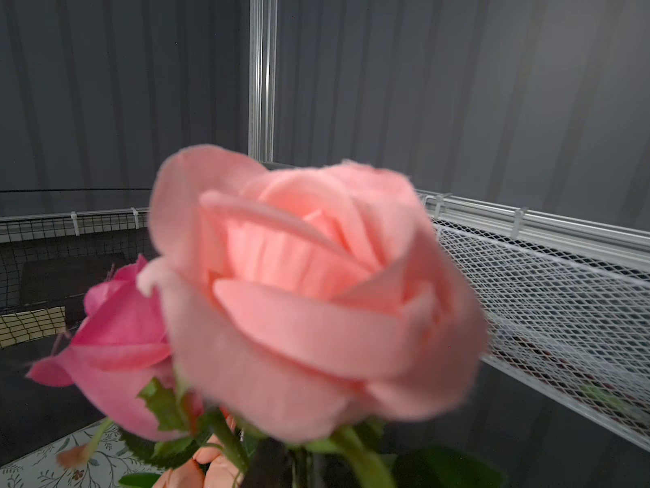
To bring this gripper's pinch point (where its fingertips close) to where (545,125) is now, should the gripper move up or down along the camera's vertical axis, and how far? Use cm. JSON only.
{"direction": "up", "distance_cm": 16.8}

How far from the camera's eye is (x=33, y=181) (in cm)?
39.1

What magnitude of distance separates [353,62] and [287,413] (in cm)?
50.6

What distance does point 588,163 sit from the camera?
0.290 m

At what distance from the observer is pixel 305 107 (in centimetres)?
54.9

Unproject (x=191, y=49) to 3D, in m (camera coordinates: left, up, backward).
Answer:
(0.259, 0.349, -0.501)

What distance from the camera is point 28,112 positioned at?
0.369m

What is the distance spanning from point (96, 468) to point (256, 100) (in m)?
0.716

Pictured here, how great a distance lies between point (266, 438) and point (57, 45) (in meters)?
0.587

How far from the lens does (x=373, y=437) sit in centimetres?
7.6

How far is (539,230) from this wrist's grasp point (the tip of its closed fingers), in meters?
0.321

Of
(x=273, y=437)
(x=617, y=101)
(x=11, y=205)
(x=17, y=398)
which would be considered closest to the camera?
(x=273, y=437)

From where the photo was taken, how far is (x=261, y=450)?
0.064 m

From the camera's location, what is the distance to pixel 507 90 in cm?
32.4

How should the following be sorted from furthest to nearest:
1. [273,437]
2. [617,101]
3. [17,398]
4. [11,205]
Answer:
[17,398], [11,205], [617,101], [273,437]

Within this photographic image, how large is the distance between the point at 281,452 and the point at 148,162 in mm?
581

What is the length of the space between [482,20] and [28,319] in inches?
25.36

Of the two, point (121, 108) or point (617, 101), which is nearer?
point (617, 101)

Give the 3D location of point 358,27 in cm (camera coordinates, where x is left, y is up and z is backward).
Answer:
(-5.2, 32.5, -43.9)

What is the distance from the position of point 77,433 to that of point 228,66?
0.731 meters

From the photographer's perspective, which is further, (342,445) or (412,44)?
(412,44)

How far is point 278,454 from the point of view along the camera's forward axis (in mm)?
63

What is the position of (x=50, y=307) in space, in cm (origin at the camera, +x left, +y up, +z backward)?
(35.2, -7.6, -32.6)

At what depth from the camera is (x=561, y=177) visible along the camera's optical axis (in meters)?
0.306

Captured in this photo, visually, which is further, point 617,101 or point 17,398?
point 17,398

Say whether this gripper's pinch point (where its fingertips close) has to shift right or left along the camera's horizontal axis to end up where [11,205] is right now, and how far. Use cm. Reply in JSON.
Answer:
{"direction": "left", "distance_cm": 47.2}

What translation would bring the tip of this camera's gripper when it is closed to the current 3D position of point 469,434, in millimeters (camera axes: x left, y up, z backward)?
(-215, -208, -321)
